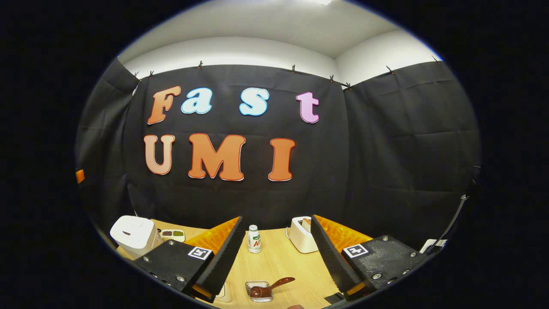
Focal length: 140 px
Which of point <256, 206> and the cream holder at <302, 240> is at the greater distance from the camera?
Point <256, 206> is the more distant one.
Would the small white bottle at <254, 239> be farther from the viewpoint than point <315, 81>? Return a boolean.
false
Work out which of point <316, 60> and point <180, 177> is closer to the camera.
It's point <180, 177>.
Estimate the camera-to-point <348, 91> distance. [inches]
Close to 39.7 inches.
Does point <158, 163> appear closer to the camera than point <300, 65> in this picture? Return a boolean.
true
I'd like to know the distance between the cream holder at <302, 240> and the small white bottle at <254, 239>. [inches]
Somewhere around 8.5 inches.
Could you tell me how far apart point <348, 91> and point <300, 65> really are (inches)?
The distance is about 22.9 inches.
